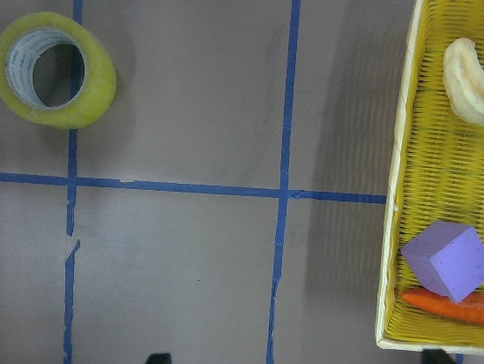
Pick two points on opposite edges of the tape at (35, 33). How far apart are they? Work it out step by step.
Physical size ~ 10.9 cm
Edges: (23, 117), (83, 28)
Apparent size = sqrt((83 - 23)**2 + (117 - 28)**2) = 107 px
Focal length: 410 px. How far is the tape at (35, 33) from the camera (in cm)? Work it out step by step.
Depth = focal length * physical size / apparent size = 410 * 10.9 / 107 = 41.8 cm
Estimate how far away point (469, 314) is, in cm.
46.3
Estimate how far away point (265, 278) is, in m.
0.489
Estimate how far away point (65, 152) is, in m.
0.466
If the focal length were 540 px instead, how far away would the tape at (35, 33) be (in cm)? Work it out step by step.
Depth = focal length * physical size / apparent size = 540 * 10.9 / 107 = 55.0 cm
